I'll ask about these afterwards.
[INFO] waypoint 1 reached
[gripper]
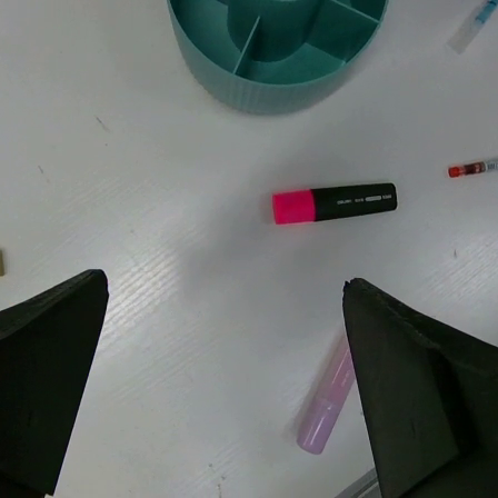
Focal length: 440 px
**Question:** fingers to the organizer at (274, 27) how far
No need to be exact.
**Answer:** About 21 centimeters.

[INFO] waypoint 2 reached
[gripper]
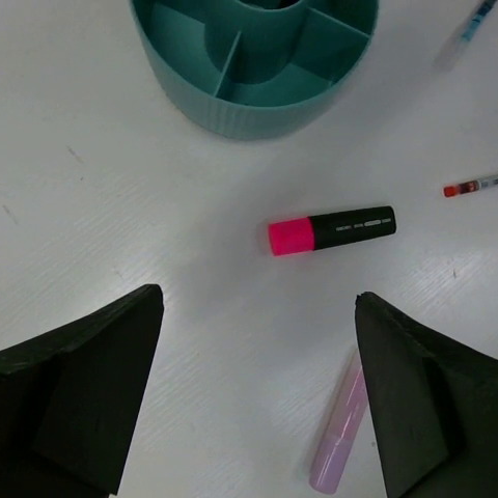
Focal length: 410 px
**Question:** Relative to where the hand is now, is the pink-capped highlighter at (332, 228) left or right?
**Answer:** Right.

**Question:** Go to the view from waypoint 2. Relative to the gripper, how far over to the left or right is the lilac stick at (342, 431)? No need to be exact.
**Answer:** 6 centimeters to the right.

